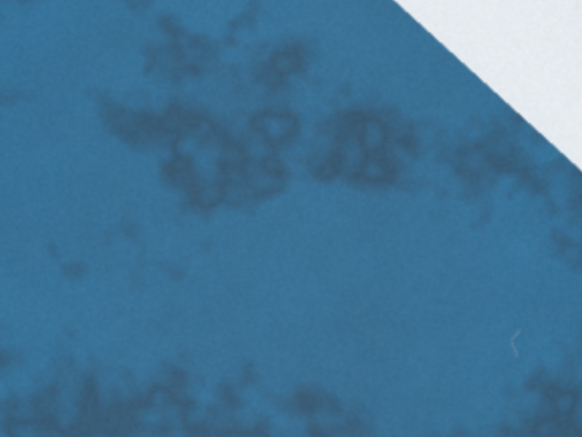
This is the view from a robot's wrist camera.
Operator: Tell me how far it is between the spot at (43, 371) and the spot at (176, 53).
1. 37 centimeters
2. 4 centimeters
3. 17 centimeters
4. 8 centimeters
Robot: 4
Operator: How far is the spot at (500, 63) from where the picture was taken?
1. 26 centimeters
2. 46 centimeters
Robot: 1
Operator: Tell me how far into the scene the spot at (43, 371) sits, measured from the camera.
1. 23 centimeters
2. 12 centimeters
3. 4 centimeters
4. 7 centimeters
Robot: 1
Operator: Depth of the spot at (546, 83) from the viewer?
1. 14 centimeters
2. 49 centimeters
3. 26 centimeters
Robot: 3
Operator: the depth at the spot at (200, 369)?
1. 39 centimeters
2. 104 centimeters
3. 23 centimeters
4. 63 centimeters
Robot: 3
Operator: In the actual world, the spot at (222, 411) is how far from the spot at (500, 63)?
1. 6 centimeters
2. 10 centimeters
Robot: 2
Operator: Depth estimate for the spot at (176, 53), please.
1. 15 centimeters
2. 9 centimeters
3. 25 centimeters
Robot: 3
